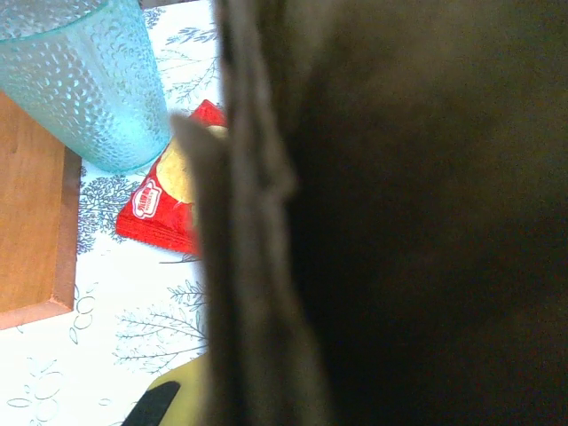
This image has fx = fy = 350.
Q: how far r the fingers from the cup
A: Around 5.4 inches
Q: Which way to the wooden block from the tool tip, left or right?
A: Left
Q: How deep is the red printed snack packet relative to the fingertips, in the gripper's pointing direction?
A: Around 3.6 inches
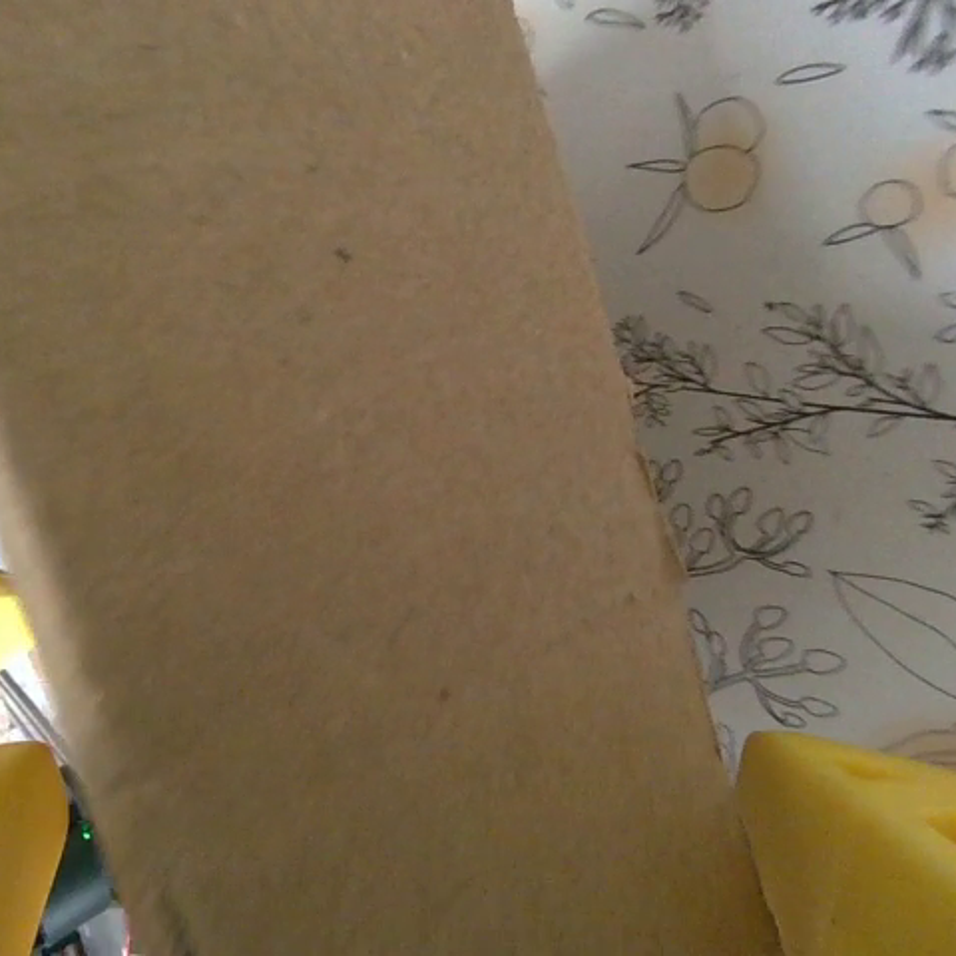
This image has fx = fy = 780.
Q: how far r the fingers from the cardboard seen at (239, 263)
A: Around 2.5 inches
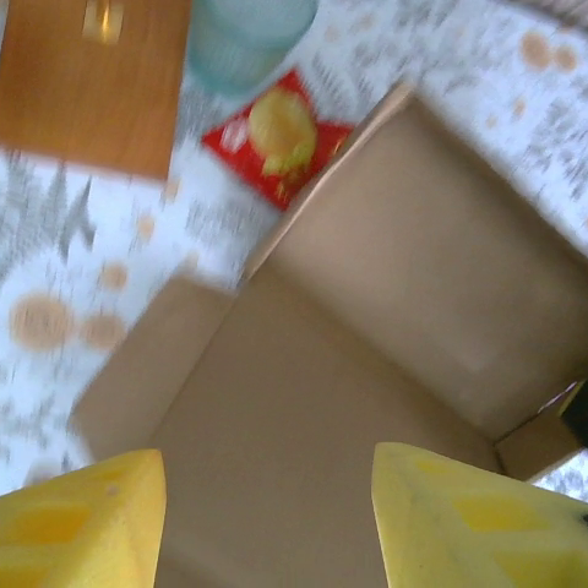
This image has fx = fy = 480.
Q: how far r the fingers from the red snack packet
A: Around 12.0 inches
